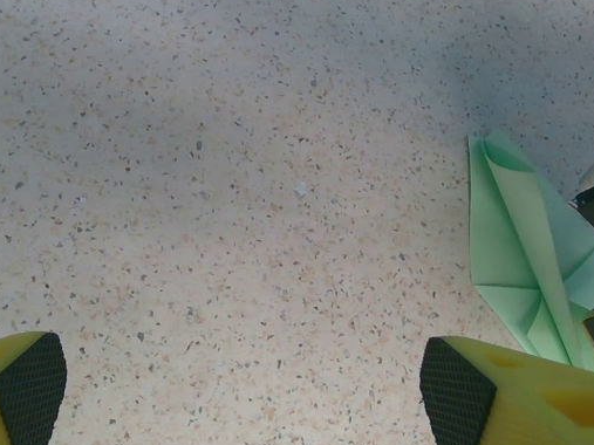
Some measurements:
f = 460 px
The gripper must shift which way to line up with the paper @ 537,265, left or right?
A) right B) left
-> A) right
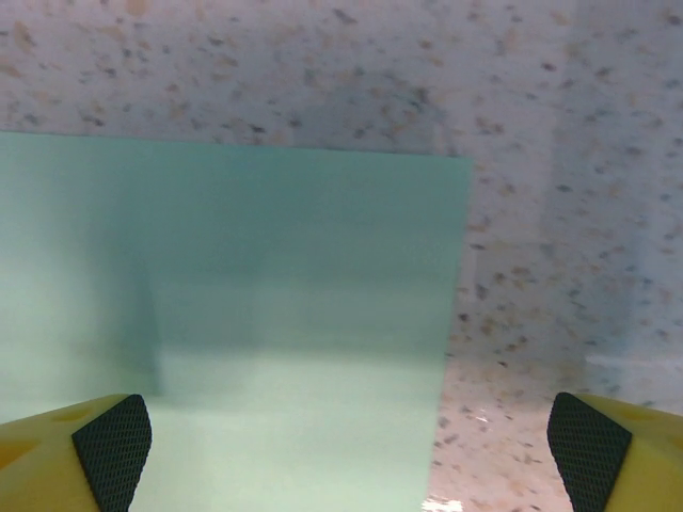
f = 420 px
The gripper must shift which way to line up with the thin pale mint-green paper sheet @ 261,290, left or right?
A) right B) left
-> B) left
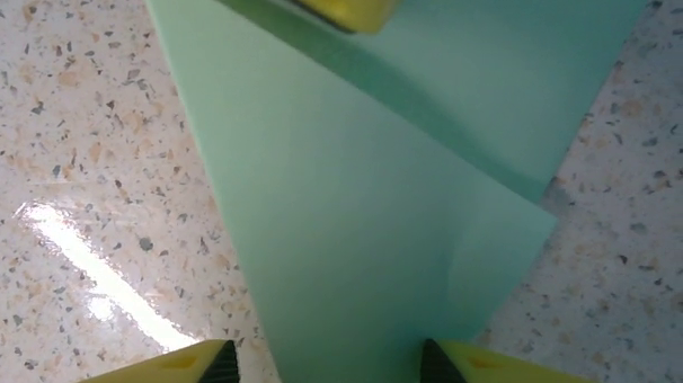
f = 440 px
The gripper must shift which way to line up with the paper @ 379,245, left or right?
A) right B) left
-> A) right
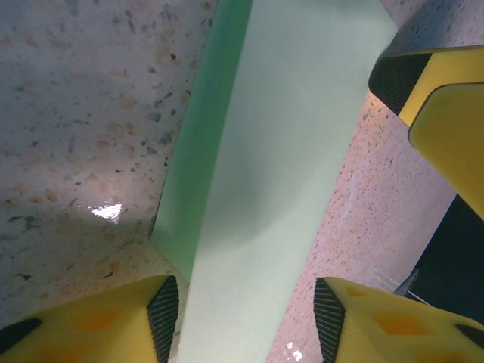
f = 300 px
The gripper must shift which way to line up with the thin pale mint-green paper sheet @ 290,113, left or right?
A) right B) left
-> A) right
